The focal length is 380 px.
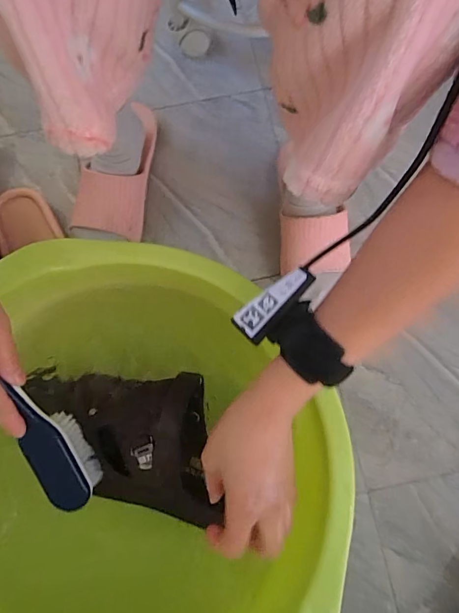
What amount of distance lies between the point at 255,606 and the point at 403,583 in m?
0.263

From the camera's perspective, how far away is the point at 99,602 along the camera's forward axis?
346 mm

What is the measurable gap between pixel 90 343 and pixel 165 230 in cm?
22.0

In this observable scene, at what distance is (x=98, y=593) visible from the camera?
35.0cm

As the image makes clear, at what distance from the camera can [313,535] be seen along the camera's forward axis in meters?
0.308

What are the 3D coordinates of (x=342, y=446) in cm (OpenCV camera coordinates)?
(9.6, 11.9, 31.9)

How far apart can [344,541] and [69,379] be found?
0.966 ft

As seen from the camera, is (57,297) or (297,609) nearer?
(297,609)

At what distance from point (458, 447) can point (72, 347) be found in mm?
495

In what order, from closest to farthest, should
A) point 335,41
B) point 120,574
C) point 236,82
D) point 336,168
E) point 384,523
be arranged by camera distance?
1. point 335,41
2. point 336,168
3. point 120,574
4. point 384,523
5. point 236,82

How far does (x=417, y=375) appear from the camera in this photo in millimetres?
518

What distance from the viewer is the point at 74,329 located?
394 millimetres

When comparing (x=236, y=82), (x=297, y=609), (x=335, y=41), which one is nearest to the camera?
(x=335, y=41)

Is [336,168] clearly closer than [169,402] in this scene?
Yes

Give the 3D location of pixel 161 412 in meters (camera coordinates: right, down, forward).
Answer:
(-0.063, 0.098, 0.352)

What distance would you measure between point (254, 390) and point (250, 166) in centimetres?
39.8

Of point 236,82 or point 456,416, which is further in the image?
point 236,82

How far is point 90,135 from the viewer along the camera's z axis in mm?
271

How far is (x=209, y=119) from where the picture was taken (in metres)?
0.596

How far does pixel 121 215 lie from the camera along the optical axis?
0.509m

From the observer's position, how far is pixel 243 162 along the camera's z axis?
57.1cm

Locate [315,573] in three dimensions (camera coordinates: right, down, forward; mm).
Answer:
(68, 210, 297)

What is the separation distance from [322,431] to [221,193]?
37.5 cm
